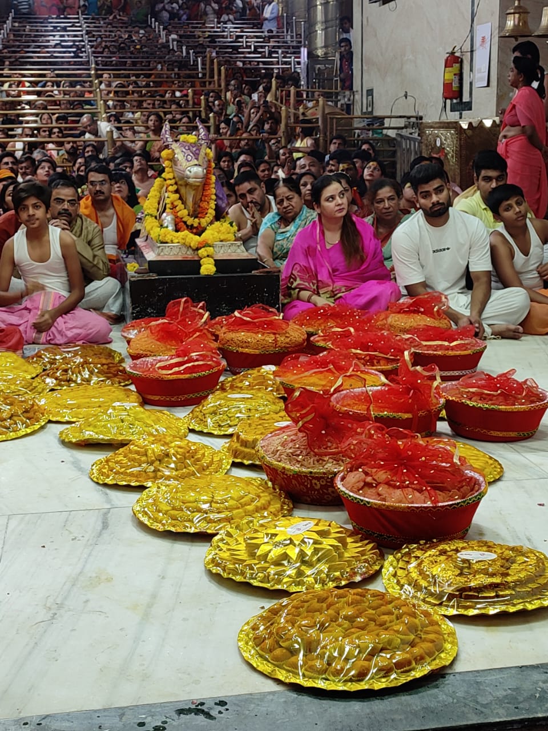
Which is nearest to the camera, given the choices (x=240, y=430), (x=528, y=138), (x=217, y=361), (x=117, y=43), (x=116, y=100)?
(x=240, y=430)

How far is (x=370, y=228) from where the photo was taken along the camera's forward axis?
4836 mm

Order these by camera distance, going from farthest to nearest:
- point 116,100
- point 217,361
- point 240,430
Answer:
point 116,100 > point 217,361 > point 240,430

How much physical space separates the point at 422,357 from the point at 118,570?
5.79ft

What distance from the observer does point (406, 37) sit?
11.9m

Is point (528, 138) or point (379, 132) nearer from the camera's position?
point (528, 138)

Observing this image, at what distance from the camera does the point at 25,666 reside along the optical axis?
1699 millimetres

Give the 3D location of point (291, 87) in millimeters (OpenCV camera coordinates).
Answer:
(262, -4041, 12648)

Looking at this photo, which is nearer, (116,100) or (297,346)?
(297,346)

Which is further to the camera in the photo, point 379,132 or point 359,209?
point 379,132

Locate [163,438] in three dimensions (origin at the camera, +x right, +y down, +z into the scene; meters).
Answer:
(-0.35, 0.23, 2.72)

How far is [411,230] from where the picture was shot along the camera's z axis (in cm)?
446

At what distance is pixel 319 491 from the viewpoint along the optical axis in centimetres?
237

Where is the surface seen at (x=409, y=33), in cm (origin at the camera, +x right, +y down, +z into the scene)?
(183, -446, 1171)

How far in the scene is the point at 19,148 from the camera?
36.6 feet

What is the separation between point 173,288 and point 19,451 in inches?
73.0

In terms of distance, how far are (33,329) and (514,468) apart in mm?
2643

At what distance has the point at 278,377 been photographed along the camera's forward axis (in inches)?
120

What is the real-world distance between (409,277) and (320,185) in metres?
0.68

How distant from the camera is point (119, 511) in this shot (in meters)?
2.43

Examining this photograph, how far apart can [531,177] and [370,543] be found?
469 centimetres

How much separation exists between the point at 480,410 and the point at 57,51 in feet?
55.1

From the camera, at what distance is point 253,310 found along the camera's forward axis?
388 cm
